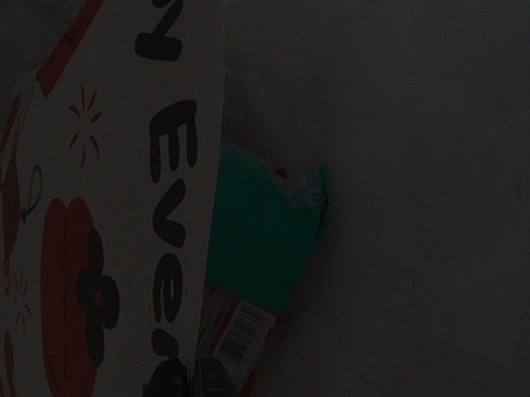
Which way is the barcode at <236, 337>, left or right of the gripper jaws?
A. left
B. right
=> B. right
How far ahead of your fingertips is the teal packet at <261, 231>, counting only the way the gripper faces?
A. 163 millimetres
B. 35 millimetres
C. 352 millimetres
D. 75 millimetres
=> A. 163 millimetres
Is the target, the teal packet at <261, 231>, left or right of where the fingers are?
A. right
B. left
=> A. right
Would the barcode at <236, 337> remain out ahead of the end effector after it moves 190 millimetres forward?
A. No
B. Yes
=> A. No
